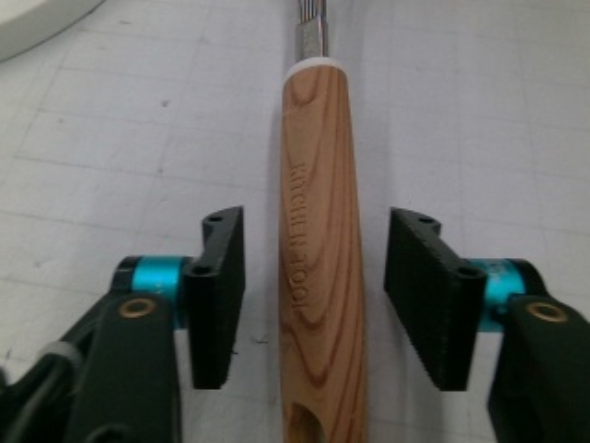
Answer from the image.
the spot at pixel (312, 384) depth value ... 3.3 inches
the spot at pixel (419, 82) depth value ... 5.7 inches
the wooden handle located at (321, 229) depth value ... 3.8 inches
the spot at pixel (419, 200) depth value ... 4.9 inches
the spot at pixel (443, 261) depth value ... 2.9 inches
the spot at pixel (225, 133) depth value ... 5.2 inches
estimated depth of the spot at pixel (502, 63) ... 5.9 inches
